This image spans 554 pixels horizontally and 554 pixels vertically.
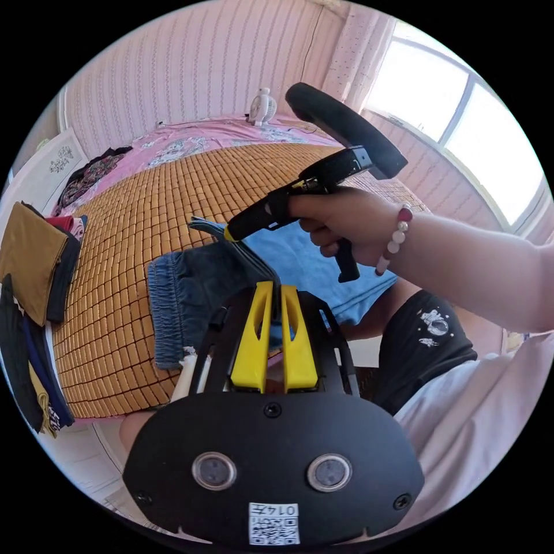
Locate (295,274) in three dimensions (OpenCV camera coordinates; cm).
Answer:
(3.6, -1.7, 34.7)

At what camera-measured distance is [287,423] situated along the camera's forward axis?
0.042m

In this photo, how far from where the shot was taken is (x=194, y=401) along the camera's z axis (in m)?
0.045

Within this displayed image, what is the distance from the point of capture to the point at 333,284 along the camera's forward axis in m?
0.359

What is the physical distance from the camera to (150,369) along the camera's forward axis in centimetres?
22.7

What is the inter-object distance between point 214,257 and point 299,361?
287mm

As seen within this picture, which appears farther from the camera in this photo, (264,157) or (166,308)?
(264,157)

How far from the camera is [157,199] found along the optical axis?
41.6 cm

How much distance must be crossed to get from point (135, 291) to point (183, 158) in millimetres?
688

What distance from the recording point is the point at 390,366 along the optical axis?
0.274 m

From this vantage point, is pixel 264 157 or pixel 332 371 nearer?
pixel 332 371

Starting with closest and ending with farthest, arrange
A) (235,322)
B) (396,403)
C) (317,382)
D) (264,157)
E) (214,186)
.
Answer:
(317,382) < (235,322) < (396,403) < (214,186) < (264,157)

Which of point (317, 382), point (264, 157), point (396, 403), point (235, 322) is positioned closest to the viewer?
point (317, 382)

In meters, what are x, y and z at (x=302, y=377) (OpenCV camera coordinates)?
(0.010, 0.040, 0.062)

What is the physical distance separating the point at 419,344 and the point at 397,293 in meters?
0.192

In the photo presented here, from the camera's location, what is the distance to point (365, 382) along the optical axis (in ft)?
1.172

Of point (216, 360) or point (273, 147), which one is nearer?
point (216, 360)

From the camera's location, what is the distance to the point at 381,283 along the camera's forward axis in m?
0.392

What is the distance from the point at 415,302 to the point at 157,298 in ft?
1.939

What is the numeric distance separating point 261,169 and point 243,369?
70.1 centimetres

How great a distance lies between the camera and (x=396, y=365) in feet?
0.852

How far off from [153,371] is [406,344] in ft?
1.715

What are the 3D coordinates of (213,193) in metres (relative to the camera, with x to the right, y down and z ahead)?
(-0.216, -0.296, 0.465)
